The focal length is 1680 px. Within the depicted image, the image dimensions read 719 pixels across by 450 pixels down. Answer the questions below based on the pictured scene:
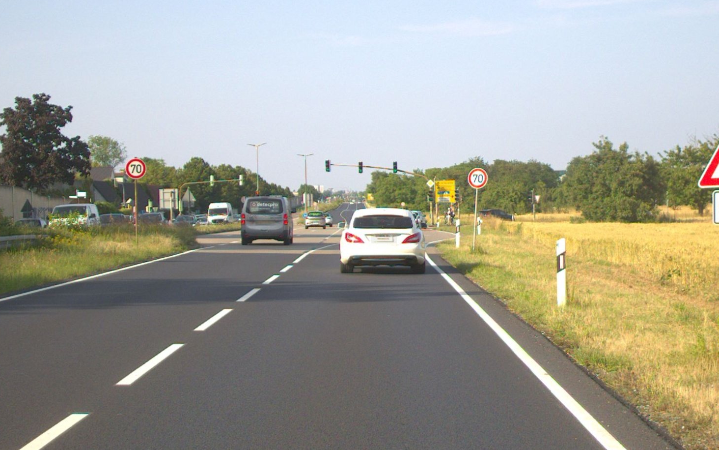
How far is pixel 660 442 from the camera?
10.7 metres

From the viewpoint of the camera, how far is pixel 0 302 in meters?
25.2

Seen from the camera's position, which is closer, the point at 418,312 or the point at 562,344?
the point at 562,344

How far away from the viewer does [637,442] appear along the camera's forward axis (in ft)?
35.6

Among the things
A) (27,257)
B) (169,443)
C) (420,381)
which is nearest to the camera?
(169,443)

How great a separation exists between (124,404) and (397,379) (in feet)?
9.18

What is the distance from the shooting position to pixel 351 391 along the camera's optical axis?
13706 mm

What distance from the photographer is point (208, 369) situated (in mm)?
15505

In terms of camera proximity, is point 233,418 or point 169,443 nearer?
point 169,443

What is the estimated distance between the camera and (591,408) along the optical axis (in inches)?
490

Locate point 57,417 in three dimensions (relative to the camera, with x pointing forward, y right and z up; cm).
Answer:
(1192, -213, -135)

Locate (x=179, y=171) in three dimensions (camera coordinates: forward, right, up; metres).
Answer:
(49.24, -5.23, 1.53)

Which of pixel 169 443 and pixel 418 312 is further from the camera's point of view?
pixel 418 312

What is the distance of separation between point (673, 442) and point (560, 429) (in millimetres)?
875

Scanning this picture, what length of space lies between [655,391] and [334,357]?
12.3 feet

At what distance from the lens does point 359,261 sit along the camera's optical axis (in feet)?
118

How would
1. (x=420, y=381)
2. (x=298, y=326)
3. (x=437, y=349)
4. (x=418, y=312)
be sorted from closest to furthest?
(x=420, y=381), (x=437, y=349), (x=298, y=326), (x=418, y=312)

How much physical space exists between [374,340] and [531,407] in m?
6.06

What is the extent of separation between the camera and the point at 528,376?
1465 centimetres

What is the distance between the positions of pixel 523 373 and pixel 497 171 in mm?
34676

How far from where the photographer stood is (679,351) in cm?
1758

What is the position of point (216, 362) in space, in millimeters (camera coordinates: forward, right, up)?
(16001, -1357, -1292)

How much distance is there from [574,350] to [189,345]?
4.11 metres
